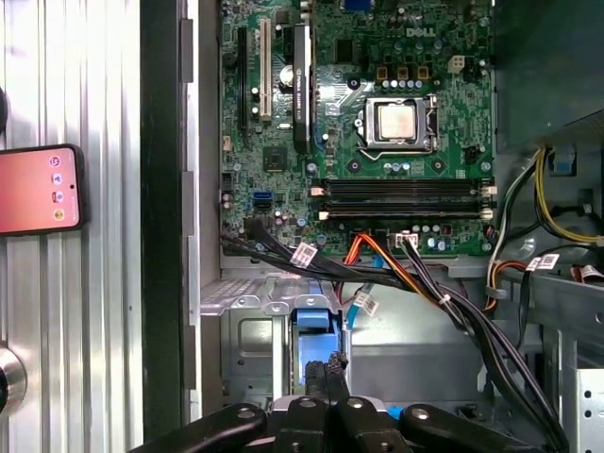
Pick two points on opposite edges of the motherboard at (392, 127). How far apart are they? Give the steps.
Real size ≈ 24.3 cm
Endpoints: (222, 127), (492, 127)
Size in the image = 492 − 222 = 270 px
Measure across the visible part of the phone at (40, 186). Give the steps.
Real size ≈ 7.8 cm
Endpoints: (39, 147), (42, 232)
Size in the image = √((42 − 39)² + (232 − 147)²) = 85 px
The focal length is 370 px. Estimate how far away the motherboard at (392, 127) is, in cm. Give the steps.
Distance = focal length × real size ÷ size in the image = 370 × 24.3 ÷ 270 = 33.3 cm
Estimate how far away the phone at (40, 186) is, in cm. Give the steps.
Distance = focal length × real size ÷ size in the image = 370 × 7.8 ÷ 85 = 34.0 cm
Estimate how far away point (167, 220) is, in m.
0.18
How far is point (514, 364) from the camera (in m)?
0.25
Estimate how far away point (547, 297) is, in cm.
26.0
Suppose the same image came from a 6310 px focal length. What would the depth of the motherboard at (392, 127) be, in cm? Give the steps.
Distance = focal length × real size ÷ size in the image = 6310 × 24.3 ÷ 270 = 567.9 cm
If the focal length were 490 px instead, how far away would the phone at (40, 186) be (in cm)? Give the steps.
Distance = focal length × real size ÷ size in the image = 490 × 7.8 ÷ 85 = 45.0 cm
